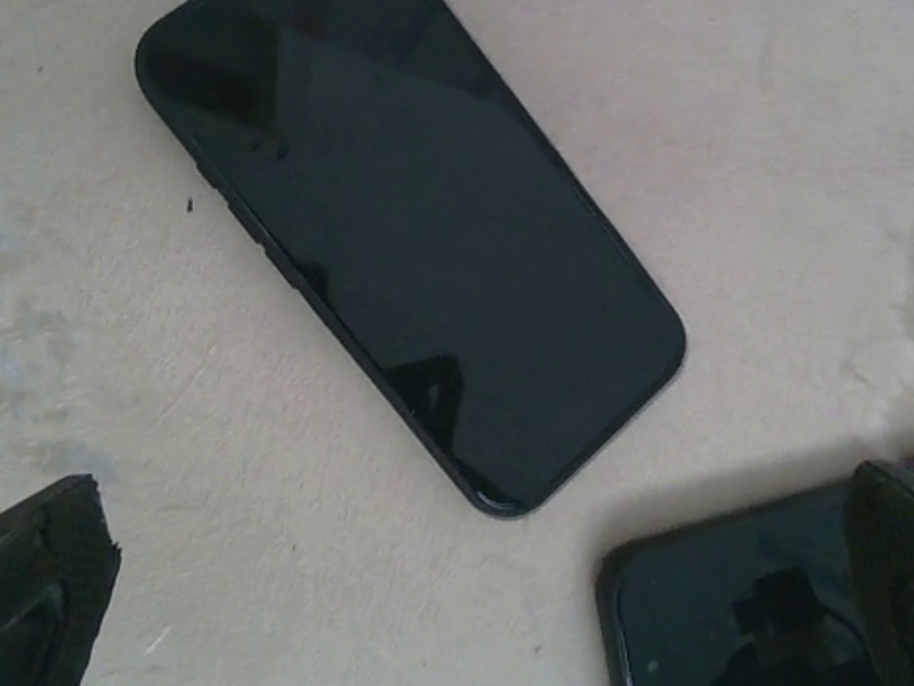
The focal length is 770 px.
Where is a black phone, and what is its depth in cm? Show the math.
Position in the image: (319, 81)
Edges: (305, 296), (532, 121)
Size in the image = √((532 - 305)² + (296 - 121)²) = 287 px
Actual size ≈ 7.4 cm
Depth = focal length × actual size / size in the image = 770 × 7.4 / 287 = 19.9 cm
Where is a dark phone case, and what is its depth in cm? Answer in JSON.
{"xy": [490, 502], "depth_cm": 19.3}
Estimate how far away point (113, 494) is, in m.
0.176
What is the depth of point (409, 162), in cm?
19.6
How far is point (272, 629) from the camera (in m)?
0.181
